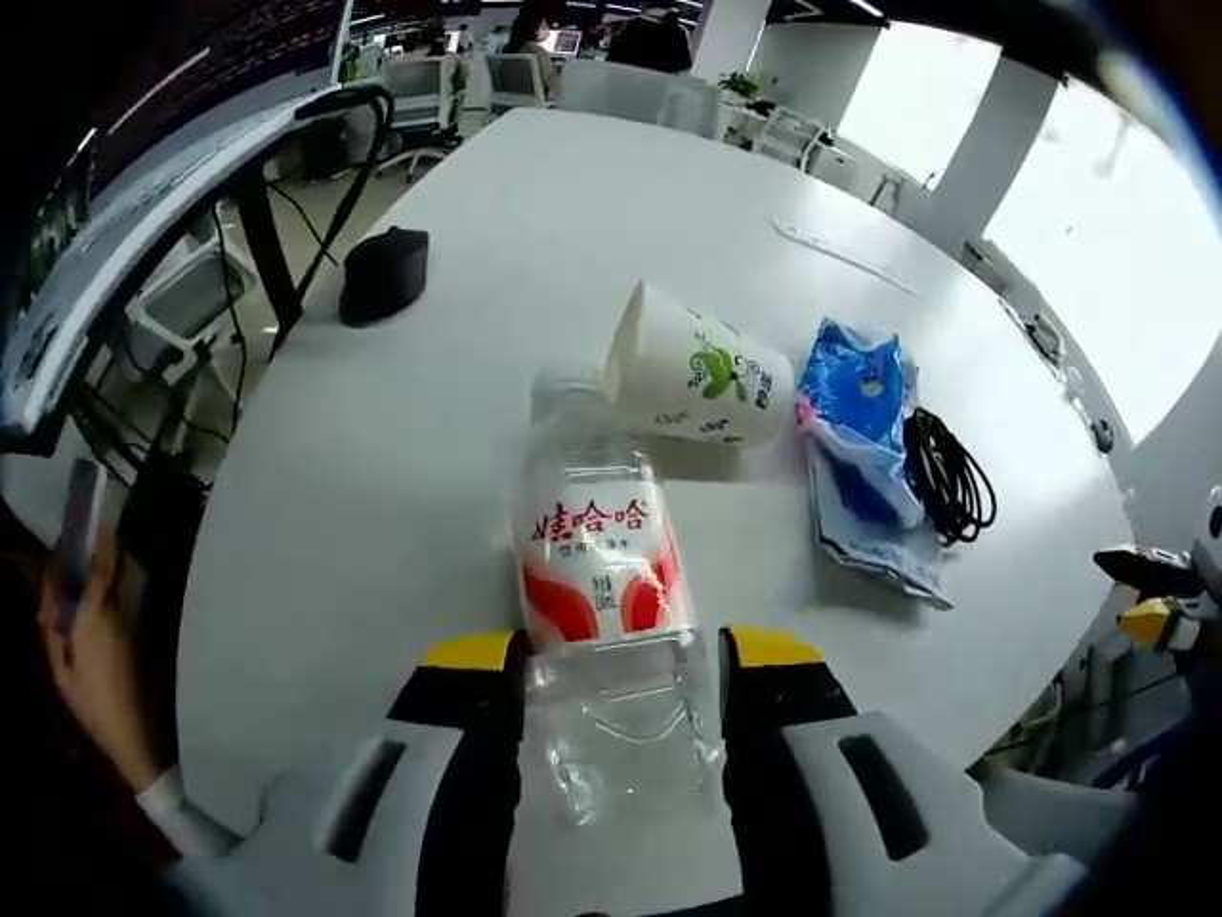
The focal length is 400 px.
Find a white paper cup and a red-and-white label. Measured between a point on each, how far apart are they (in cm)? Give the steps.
White paper cup: pixel (684, 377), depth: about 16.0 cm
Red-and-white label: pixel (596, 545), depth: about 11.0 cm
Gap across the image: about 6.5 cm
Depth gap = 16.0 - 11.0 = 5.0 cm
Total distance = sqrt(gap across the image^2 + depth gap^2) = sqrt(6.5^2 + 5.0^2) = 8.2 cm
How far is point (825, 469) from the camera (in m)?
0.202
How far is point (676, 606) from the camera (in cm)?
10.7
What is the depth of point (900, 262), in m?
0.560
